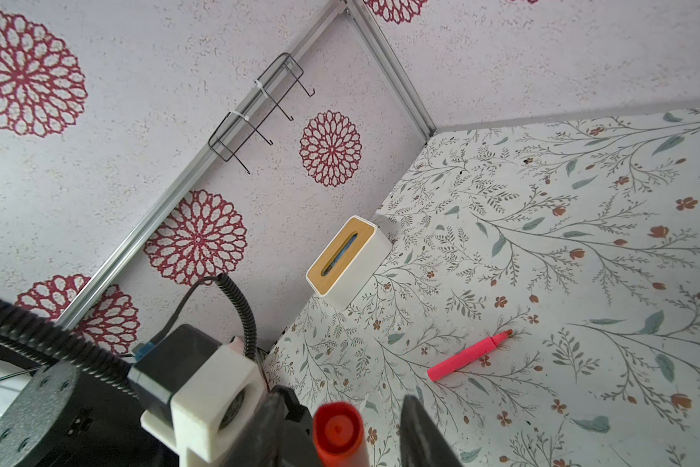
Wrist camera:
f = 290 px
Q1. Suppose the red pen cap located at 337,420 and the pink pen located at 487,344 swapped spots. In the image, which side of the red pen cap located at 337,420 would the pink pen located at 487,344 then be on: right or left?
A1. Left.

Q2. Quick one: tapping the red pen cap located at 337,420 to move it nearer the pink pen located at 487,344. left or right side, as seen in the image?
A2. Left.

